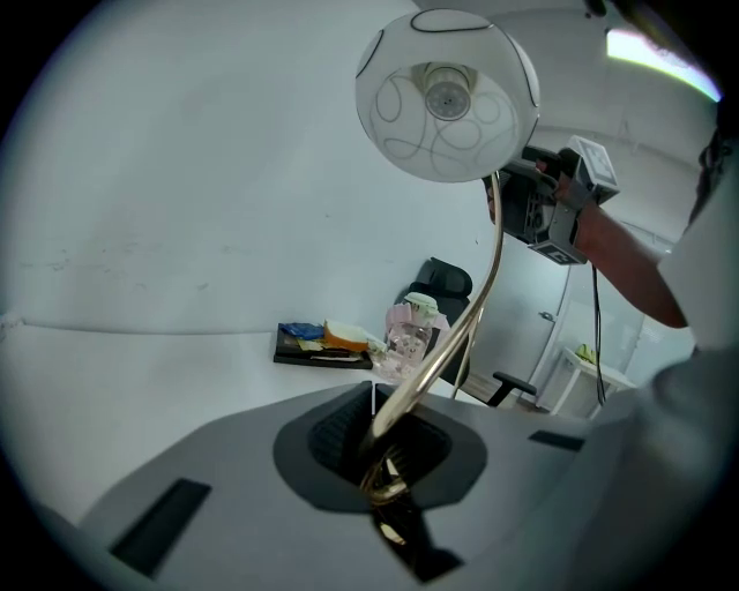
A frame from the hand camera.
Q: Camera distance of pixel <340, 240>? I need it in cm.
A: It's about 47.1 cm away.
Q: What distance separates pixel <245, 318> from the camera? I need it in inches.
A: The depth is 14.0 in.
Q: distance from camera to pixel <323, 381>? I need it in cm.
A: Looks like 28.8 cm.
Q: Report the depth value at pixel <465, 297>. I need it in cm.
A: Depth: 92.0 cm.
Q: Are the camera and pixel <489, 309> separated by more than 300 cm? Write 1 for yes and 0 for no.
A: 0
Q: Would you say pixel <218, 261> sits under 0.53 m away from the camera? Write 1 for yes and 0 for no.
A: 1
